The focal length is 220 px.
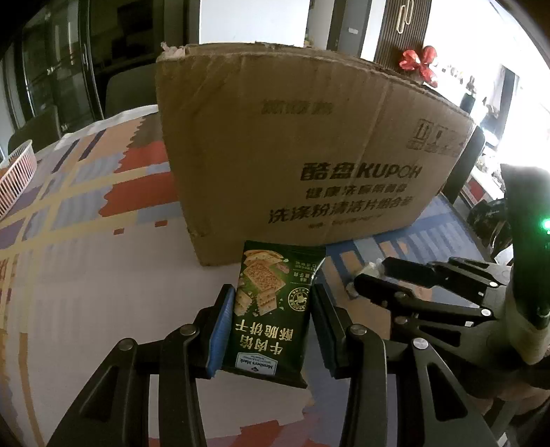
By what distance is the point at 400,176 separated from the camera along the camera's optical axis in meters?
0.14

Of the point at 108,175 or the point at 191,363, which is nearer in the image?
the point at 191,363

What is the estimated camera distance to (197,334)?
6.9 cm

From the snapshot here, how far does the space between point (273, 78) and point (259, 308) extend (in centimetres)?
10.5

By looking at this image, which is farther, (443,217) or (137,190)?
(443,217)

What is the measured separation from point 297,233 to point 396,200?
89 mm

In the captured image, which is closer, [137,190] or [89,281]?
[89,281]

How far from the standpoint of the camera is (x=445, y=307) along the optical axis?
8.8 centimetres

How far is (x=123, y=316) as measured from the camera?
0.425 ft

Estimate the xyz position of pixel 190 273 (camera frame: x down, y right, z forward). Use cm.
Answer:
(4.0, -6.9, 16.3)

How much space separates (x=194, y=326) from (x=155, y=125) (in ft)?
1.34

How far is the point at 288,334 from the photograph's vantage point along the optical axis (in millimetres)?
95

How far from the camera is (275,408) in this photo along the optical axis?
103mm

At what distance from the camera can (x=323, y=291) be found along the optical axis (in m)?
0.10

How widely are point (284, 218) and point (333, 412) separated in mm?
142

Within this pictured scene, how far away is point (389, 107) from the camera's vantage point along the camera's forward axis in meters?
0.09

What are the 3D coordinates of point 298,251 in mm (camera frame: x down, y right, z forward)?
(16, 14, 126)

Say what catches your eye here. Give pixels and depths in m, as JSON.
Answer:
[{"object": "green cracker packet", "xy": [271, 312], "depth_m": 0.101}]
